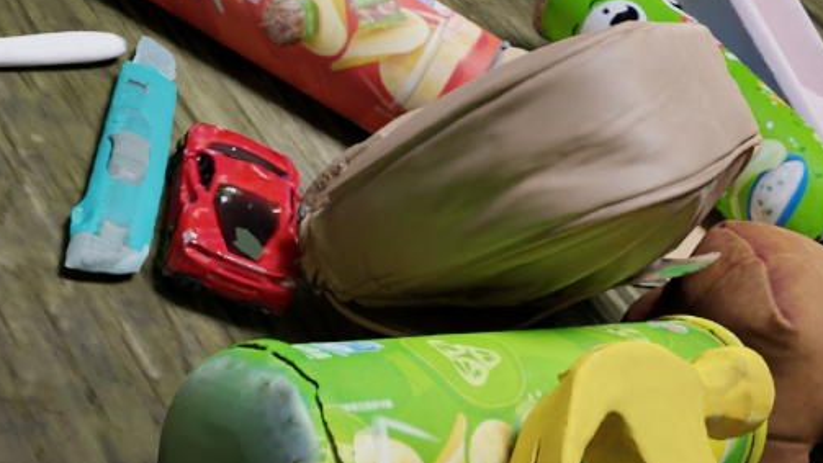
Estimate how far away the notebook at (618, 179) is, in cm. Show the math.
Edge pixels: (612, 27), (612, 287)
True size ~ 13.9 cm
Size in the image = 287 - 27 = 260 px
Focal length ~ 1500 px
Distance = focal length * true size / size in the image = 1500 * 13.9 / 260 = 80.2 cm
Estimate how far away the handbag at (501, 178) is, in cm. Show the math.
Edge pixels: (318, 293), (736, 84)
True size ~ 17.6 cm
Size in the image = sqrt((736 - 318)**2 + (293 - 84)**2) = 467 px
Distance = focal length * true size / size in the image = 1500 * 17.6 / 467 = 56.5 cm
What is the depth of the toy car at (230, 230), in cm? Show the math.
Edge pixels: (230, 129), (230, 301)
True size ~ 6.3 cm
Size in the image = 301 - 129 = 172 px
Distance = focal length * true size / size in the image = 1500 * 6.3 / 172 = 54.9 cm
